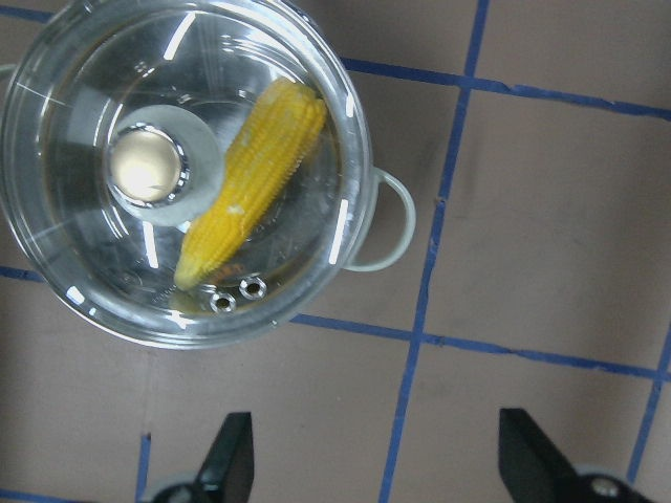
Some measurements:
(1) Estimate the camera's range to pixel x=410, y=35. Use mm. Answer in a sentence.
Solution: Seen from the camera, pixel x=410, y=35 lies at a depth of 425 millimetres.
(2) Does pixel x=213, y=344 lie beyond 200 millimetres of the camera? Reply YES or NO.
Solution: YES
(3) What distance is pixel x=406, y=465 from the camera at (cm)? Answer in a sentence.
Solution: The estimated depth of pixel x=406, y=465 from the camera is 48.6 centimetres.
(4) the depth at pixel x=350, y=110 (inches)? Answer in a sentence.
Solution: Along the camera's viewing axis, pixel x=350, y=110 is 12.3 inches out.
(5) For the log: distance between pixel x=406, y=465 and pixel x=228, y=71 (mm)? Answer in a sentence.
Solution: Between pixel x=406, y=465 and pixel x=228, y=71, the distance is 402 millimetres.
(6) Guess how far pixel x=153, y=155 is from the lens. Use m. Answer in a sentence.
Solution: In camera coordinates, pixel x=153, y=155 has a depth of 0.254 metres.
